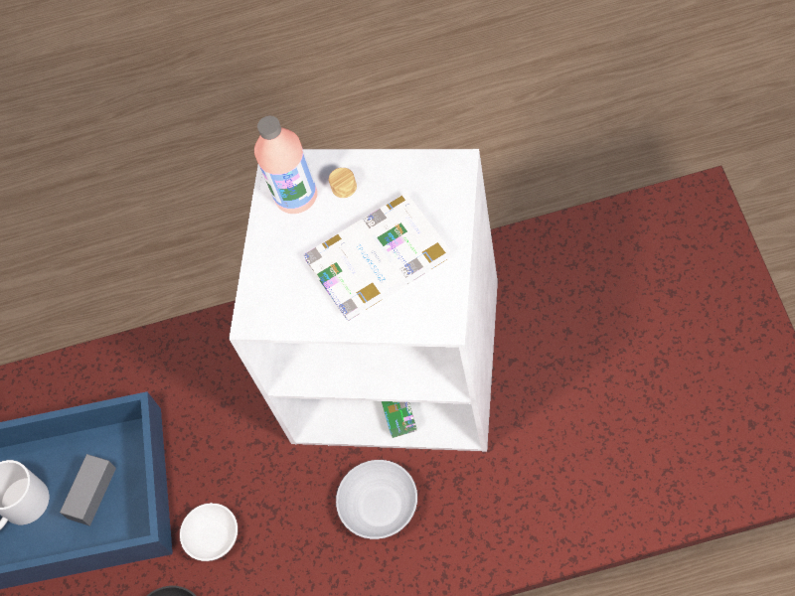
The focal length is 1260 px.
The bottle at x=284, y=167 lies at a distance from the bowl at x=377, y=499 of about 2.0 feet.
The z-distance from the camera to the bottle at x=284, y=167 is 5.6 feet.
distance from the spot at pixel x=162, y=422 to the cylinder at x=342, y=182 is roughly 2.0 feet
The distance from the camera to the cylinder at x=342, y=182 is 5.9 feet.
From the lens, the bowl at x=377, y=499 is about 6.7 feet away.
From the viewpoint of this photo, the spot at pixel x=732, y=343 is 6.8 feet away.
